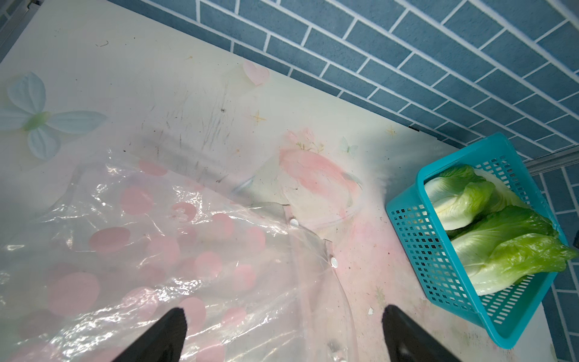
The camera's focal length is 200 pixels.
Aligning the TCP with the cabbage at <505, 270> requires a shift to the right.
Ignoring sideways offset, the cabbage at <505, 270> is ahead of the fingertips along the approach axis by 16.3 centimetres.
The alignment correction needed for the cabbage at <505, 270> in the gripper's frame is 33.9 centimetres right and 14.7 centimetres down.
